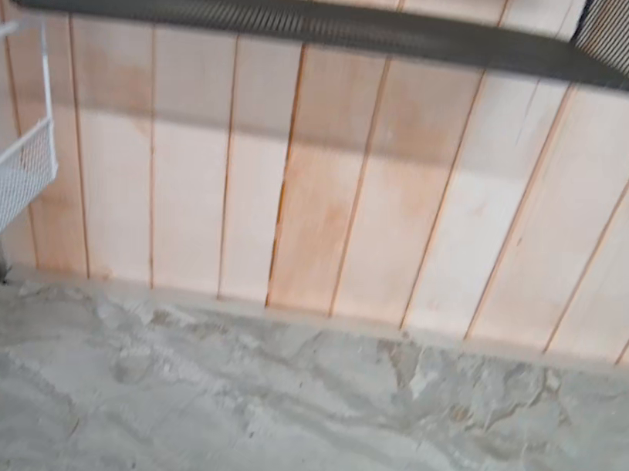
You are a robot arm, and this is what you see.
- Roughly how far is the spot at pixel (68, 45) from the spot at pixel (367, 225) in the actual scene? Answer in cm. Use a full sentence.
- As the crow flies, the spot at pixel (68, 45) to the spot at pixel (367, 225) is 28.7 centimeters.
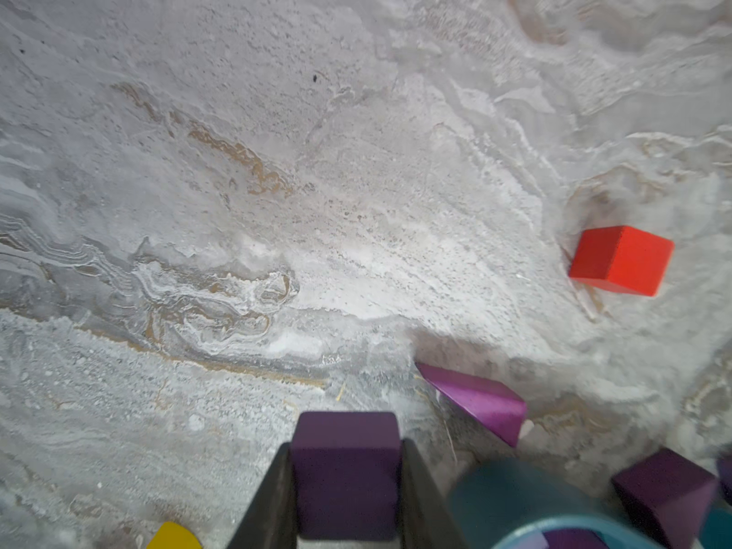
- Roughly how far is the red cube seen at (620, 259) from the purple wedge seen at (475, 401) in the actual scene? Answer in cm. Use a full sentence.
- As the crow flies, the red cube seen at (620, 259) to the purple wedge seen at (475, 401) is 10.4 centimeters.
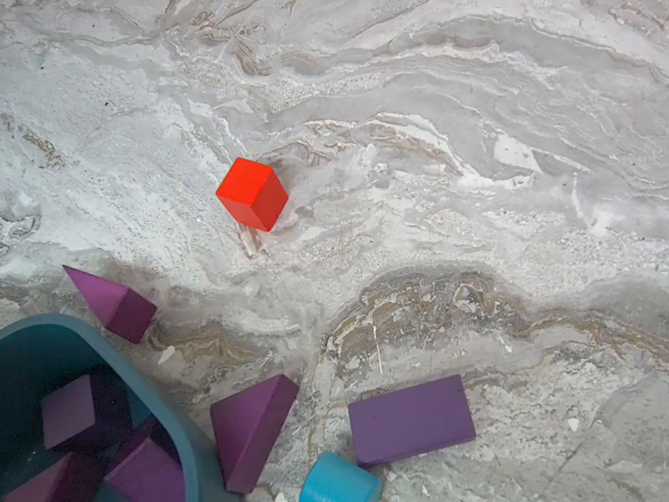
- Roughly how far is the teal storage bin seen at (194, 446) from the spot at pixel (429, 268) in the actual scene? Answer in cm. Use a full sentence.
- As the crow flies, the teal storage bin seen at (194, 446) to the spot at pixel (429, 268) is 15.6 centimeters.
